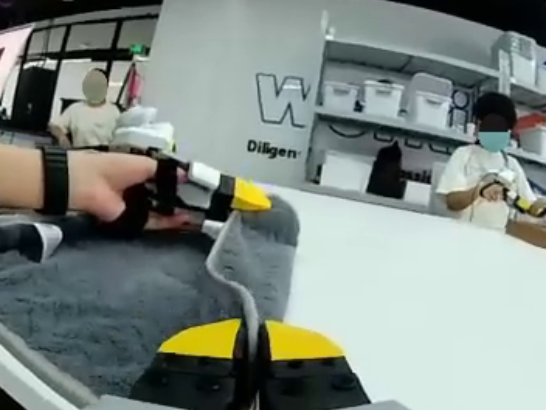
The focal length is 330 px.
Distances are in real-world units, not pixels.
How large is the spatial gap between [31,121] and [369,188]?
297.4cm

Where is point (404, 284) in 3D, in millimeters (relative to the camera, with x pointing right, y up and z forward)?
(144, -89, 334)

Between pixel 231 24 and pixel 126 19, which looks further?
pixel 126 19

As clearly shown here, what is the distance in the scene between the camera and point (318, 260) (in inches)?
15.17

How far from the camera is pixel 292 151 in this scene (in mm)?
2906

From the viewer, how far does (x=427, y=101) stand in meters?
2.065

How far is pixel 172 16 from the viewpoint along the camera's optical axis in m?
2.699

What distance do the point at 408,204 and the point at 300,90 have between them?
4.539ft

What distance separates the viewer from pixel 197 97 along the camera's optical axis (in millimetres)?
2837

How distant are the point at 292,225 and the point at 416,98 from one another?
211.6cm

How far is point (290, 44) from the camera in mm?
2769

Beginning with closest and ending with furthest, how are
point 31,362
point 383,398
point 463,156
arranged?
point 31,362 → point 383,398 → point 463,156

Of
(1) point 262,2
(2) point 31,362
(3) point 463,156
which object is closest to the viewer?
(2) point 31,362

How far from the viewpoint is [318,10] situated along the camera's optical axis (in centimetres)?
269.5

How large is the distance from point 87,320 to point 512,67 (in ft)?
9.589

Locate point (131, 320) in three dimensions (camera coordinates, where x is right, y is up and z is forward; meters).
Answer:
(-0.081, -0.070, 0.172)

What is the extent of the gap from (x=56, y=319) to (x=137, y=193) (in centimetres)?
18.2

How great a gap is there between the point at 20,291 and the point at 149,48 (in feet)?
13.455

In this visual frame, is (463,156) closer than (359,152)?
Yes

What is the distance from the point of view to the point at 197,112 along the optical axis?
112.70 inches

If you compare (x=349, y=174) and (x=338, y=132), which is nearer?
(x=349, y=174)

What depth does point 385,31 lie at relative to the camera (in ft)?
8.627

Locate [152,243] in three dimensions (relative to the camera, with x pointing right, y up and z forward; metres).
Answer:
(-0.120, -0.040, 0.314)
